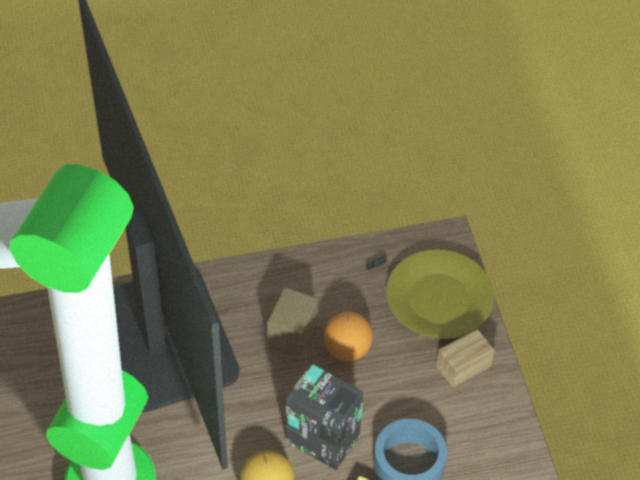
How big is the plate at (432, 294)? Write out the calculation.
True size ≈ 15.9 cm
Edges: (387, 294), (493, 294)
Size in the image = 493 − 387 = 106 px
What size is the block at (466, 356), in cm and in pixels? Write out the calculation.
True size ≈ 8.1 cm
Edges: (440, 371), (489, 344)
Size in the image = √((489 − 440)² + (371 − 344)²) = 56 px
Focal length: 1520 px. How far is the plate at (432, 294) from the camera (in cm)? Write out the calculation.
Distance from the camera = focal length × true size ÷ size in the image = 1520 × 15.9 ÷ 106 = 228.0 cm
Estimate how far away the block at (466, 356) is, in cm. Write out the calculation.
Distance from the camera = focal length × true size ÷ size in the image = 1520 × 8.1 ÷ 56 = 219.9 cm
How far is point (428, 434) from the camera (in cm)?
210.1
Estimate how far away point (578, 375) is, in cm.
304.4
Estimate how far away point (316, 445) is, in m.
2.090
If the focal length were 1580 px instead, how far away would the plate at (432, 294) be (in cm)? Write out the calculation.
Distance from the camera = focal length × true size ÷ size in the image = 1580 × 15.9 ÷ 106 = 237.0 cm
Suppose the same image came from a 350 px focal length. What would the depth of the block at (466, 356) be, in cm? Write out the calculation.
Distance from the camera = focal length × true size ÷ size in the image = 350 × 8.1 ÷ 56 = 50.6 cm
